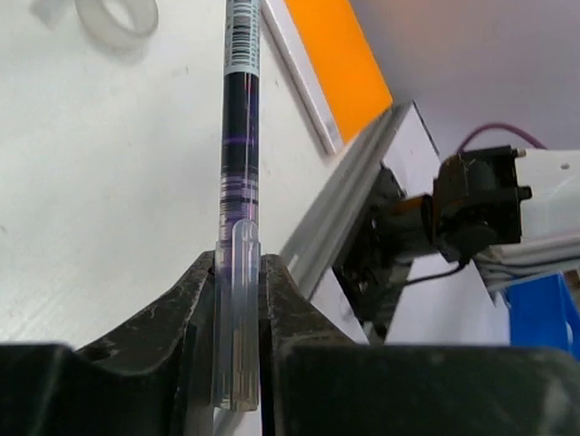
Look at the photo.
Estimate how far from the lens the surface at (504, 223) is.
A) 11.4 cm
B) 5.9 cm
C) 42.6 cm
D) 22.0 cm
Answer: C
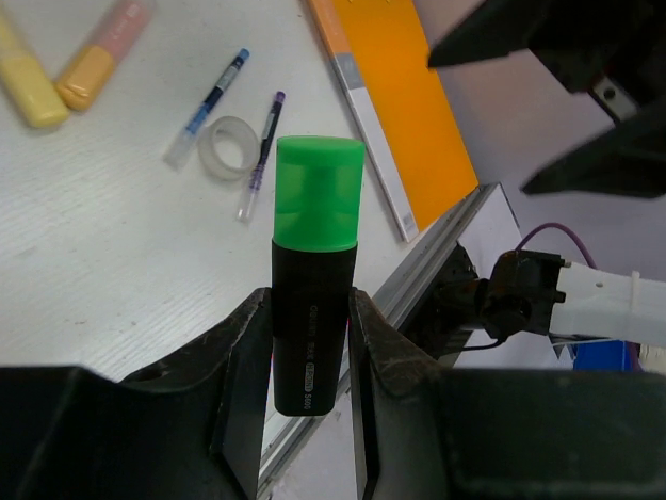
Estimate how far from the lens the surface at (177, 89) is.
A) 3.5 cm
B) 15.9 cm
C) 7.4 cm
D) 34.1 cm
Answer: D
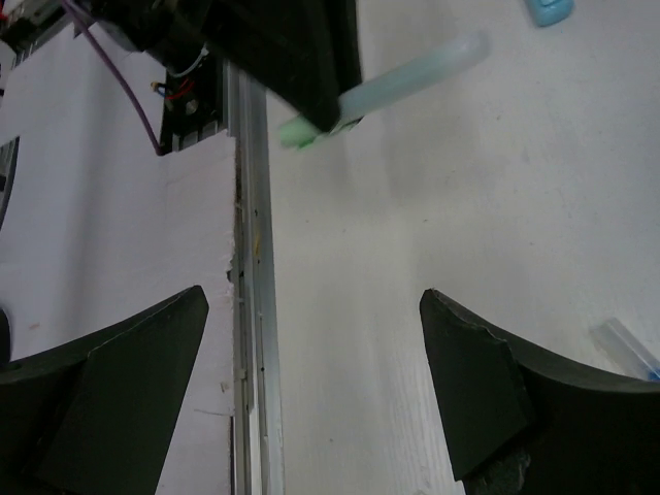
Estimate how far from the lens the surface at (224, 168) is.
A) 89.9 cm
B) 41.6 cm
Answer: B
